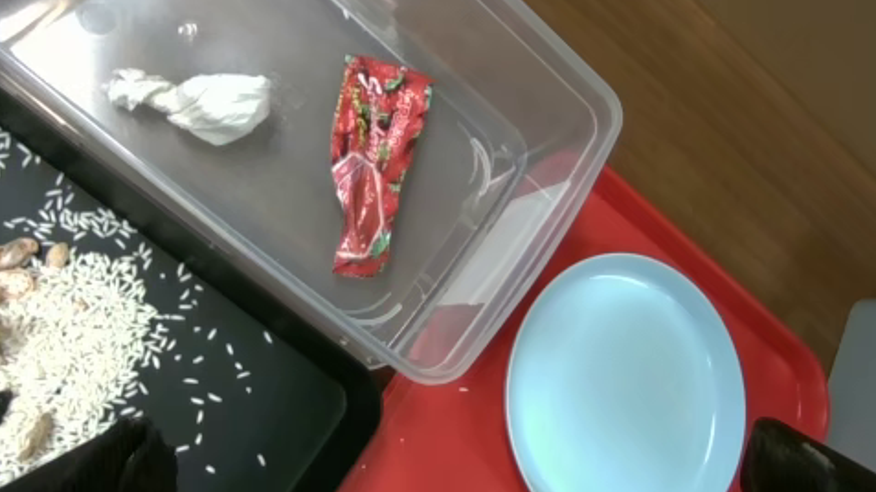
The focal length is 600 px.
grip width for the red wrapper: 44 mm.
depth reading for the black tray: 318 mm.
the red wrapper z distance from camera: 363 mm.
